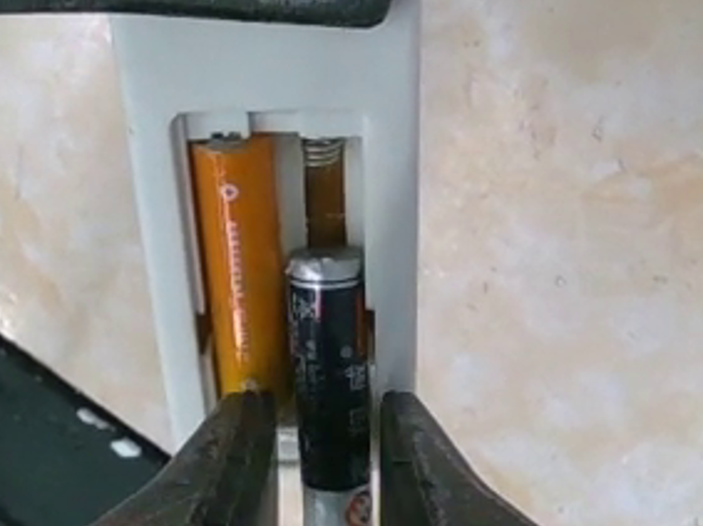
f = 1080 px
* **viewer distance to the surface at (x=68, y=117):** 356 millimetres
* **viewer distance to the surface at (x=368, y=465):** 151 millimetres
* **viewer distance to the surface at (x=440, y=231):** 329 millimetres
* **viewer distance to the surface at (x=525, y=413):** 337 millimetres
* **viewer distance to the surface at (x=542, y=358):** 330 millimetres
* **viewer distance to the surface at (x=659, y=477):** 330 millimetres
